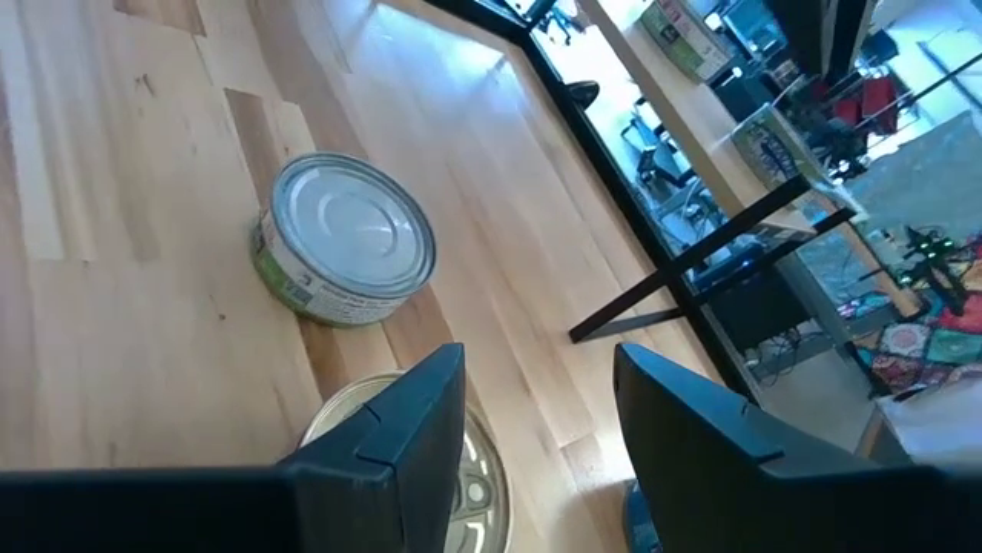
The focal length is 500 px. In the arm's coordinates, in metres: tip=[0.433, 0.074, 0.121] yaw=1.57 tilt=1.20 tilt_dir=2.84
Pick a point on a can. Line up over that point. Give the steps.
Can: pixel (479, 530)
Spot straight below the gripper: (317, 515)
Gap right in the image: about 0.048 m
Gap up in the image: about -0.006 m
Image right, in the arm's axes = (cos(yaw), sin(yaw)) = (cos(1.57), sin(1.57)) = (0.001, 1.000)
Image up, in the arm's axes = (-sin(yaw), cos(yaw)) = (-1.000, 0.001)
Move = gap right * image right + gap up * image up = 0.048 * (0.001, 1.000) + (-0.006) * (-1.000, 0.001) = (0.006, 0.048) m
Target = tip + move = (0.433, 0.074) + (0.006, 0.048) = (0.439, 0.122) m
Distance to move = sqrt(0.006^2 + 0.048^2) = 0.048 m
Lined up to begin with (within 0.02 m)? 0.048 >= 0.02, so no
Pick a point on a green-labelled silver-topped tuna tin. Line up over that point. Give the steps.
Green-labelled silver-topped tuna tin: pixel (342, 238)
Spot straight below the gripper: (317, 515)
Gap right in the image: about -0.028 m, ignoring height (the point only appears right of the landing spot because of the viewpoint)
Gap up in the image: about 0.107 m
Image right, in the arm's axes = (cos(yaw), sin(yaw)) = (cos(1.57), sin(1.57)) = (0.001, 1.000)
Image up, in the arm's axes = (-sin(yaw), cos(yaw)) = (-1.000, 0.001)
Move = gap right * image right + gap up * image up = -0.028 * (0.001, 1.000) + 0.107 * (-1.000, 0.001) = (-0.107, -0.028) m
Target = tip + move = (0.433, 0.074) + (-0.107, -0.028) = (0.326, 0.046) m
Distance to move = sqrt((-0.107)^2 + (-0.028)^2) = 0.111 m
Lined up to begin with (within 0.02 m)? 0.111 >= 0.02, so no
